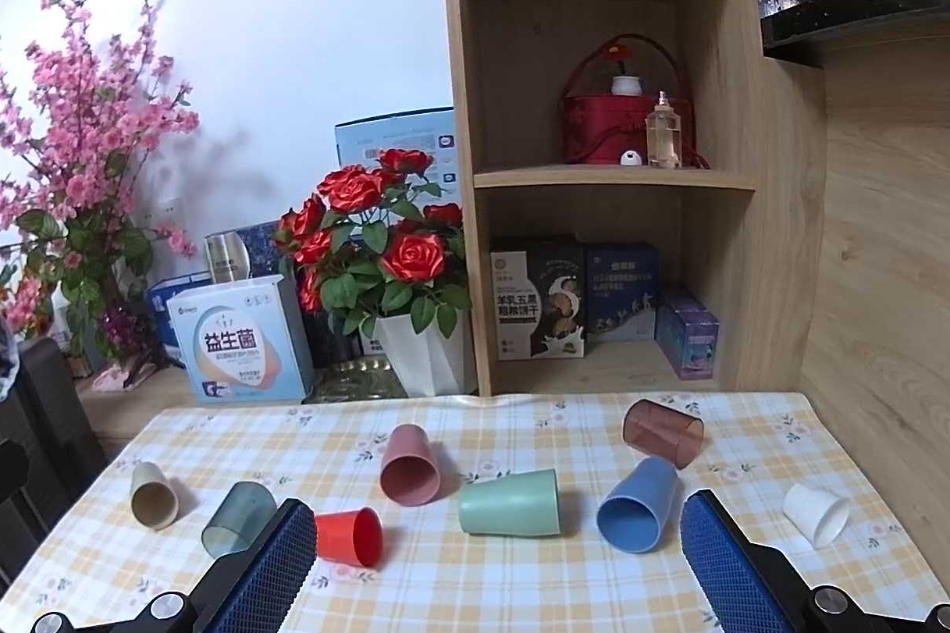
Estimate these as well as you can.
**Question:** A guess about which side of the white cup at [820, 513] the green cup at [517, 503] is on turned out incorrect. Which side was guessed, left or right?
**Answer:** Right.

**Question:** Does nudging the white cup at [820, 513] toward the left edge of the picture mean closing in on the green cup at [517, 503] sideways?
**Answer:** Yes.

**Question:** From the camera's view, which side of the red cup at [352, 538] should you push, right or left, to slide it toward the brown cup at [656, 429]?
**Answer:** Left.

